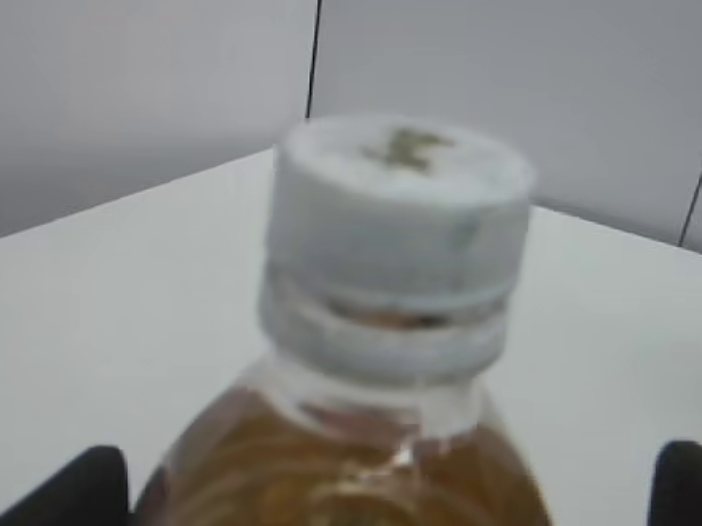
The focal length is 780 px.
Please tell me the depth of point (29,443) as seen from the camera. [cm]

33.8 cm

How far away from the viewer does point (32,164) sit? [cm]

57.2 cm

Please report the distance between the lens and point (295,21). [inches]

29.0 in

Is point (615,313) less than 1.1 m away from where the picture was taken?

yes

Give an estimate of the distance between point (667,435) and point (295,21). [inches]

20.1 in

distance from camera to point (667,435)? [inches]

15.5 in

